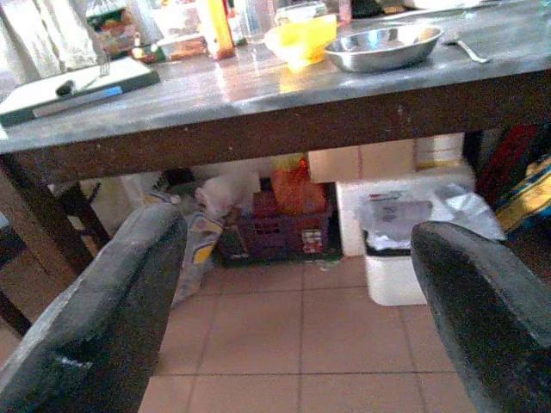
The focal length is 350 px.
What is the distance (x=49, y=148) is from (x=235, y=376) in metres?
0.700

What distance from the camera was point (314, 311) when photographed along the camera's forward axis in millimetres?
1027

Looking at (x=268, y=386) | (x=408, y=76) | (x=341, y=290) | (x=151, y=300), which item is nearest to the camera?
(x=151, y=300)

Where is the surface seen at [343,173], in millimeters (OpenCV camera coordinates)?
(186, -90, 1015)

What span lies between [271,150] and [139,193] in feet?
2.612

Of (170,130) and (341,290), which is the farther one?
(341,290)

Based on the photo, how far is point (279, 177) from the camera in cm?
112.7

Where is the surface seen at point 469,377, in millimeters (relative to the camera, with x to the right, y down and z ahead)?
(42, 38, 75)

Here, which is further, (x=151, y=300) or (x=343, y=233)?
(x=343, y=233)

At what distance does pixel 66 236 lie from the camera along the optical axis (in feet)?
2.246

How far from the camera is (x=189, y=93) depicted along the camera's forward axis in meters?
0.552

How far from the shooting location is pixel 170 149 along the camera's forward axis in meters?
0.514

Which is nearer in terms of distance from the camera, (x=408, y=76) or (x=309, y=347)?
(x=408, y=76)

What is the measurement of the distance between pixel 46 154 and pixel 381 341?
33.75 inches

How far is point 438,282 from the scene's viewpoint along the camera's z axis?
88mm

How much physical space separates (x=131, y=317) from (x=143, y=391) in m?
0.021

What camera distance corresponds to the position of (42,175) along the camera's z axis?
0.587 m

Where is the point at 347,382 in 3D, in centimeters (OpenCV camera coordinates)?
(16.7, 43.8, 84.7)

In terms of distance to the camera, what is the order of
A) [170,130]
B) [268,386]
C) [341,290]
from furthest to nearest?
[341,290] > [268,386] > [170,130]

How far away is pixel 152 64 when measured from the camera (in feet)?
2.853

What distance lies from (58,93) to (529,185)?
106.7cm

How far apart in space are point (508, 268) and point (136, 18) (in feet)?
3.721

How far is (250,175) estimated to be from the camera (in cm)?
117.6
